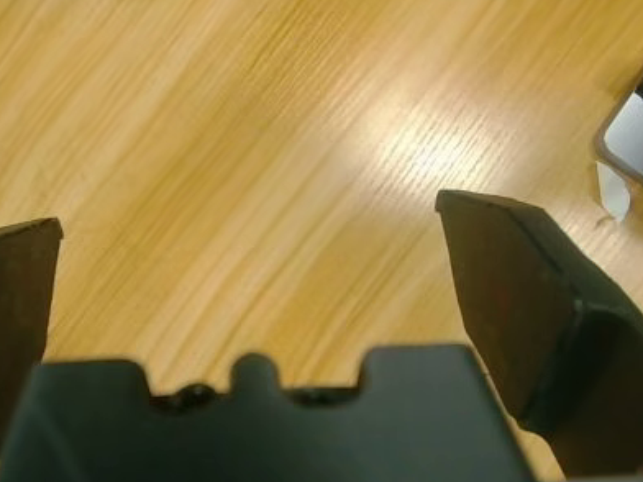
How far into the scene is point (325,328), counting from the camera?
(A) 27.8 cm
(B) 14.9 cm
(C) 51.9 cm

(A) 27.8 cm

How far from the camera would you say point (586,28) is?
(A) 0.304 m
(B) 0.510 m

(A) 0.304 m

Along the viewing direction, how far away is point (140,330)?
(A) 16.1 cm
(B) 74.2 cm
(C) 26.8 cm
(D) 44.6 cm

(C) 26.8 cm

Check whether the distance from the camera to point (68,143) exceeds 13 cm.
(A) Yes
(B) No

(A) Yes

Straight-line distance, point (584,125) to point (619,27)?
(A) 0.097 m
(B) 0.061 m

(B) 0.061 m

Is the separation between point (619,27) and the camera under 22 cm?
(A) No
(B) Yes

(A) No

